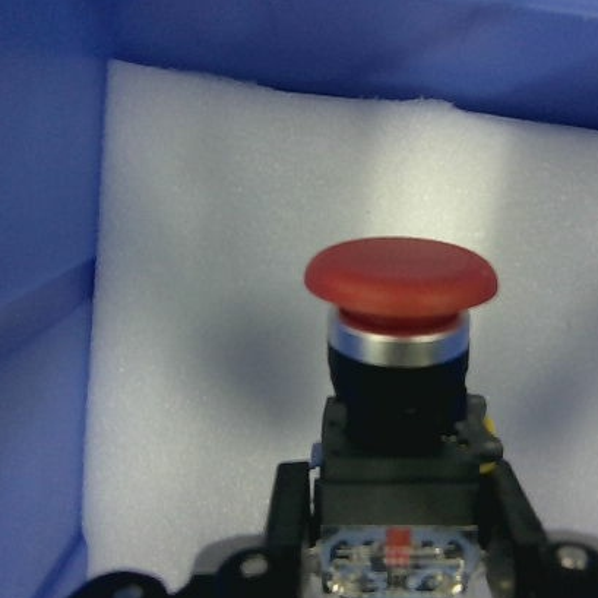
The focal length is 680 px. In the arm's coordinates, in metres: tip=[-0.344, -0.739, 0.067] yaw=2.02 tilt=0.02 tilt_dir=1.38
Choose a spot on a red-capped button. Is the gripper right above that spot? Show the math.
Red-capped button: at (392, 284)
Spot straight below the gripper: (392, 500)
Offset right in the picture ≈ -0.001 m
Offset up in the picture ≈ 0.055 m
Picture right, in the arm's axes = (cos(yaw), sin(yaw)) = (cos(2.02), sin(2.02)) = (-0.434, 0.901)
Picture up, in the arm's axes = (-sin(yaw), cos(yaw)) = (-0.901, -0.434)
Move = offset right × picture right + offset up × picture up = -0.001 × (-0.434, 0.901) + 0.055 × (-0.901, -0.434) = (-0.049, -0.025) m
Goal = tip + move = (-0.344, -0.739) + (-0.049, -0.025) = (-0.393, -0.764) m
Distance to move = √((-0.049)² + (-0.025)²) = 0.055 m
Lined up (within 0.02 m)? 0.055 ≥ 0.02, so no
